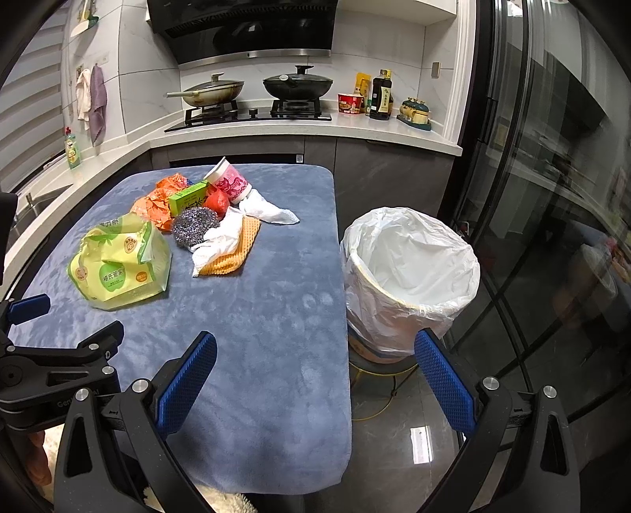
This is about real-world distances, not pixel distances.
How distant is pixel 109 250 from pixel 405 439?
106.4 centimetres

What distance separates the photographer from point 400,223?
47.9 centimetres

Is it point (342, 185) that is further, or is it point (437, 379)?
point (342, 185)

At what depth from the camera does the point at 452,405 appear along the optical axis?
67mm

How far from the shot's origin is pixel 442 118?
0.885 meters

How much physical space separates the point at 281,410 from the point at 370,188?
93.1 cm

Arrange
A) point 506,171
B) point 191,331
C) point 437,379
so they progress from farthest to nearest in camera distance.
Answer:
point 506,171 > point 191,331 > point 437,379

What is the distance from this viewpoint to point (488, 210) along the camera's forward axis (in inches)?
28.11

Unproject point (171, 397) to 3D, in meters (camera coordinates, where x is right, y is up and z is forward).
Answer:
(-0.050, -0.045, 0.064)

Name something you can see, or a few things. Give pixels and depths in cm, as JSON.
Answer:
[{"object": "yellow-green snack bag", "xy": [118, 264], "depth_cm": 25.2}, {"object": "black pan", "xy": [298, 85], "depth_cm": 81.2}, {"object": "steel scourer", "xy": [194, 226], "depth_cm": 34.9}, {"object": "white bag", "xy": [410, 276], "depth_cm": 54.7}, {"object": "orange cloth", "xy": [230, 252], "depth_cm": 33.1}, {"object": "wok", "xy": [212, 91], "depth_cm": 81.6}]

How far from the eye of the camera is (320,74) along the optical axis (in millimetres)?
1062

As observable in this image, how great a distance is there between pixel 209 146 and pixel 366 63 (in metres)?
0.983

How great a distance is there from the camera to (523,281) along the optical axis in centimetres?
56.5

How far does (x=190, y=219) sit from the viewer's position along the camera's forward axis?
1.173 feet

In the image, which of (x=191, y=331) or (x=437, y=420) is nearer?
(x=191, y=331)

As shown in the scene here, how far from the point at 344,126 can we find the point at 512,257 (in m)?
0.754

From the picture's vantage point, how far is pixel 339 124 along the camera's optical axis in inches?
31.96

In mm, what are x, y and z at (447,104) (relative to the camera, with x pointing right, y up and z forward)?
(594, 730, 811)
